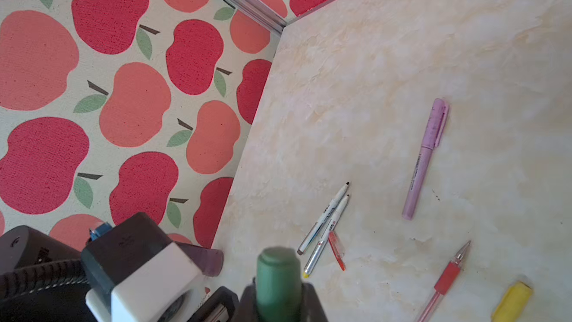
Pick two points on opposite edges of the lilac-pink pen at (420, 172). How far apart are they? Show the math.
Physical size ≈ 13.5 cm
Edges: (407, 219), (442, 100)
Size in pixels = sqrt((442 - 407)^2 + (219 - 100)^2) = 124 px
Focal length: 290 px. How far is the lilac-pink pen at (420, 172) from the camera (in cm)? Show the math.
Distance = focal length * physical size / size in pixels = 290 * 13.5 / 124 = 31.6 cm
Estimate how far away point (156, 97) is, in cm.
70.0
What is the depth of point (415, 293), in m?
0.300
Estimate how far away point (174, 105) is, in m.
0.722
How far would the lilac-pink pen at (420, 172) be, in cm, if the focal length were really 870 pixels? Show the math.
Distance = focal length * physical size / size in pixels = 870 * 13.5 / 124 = 94.7 cm
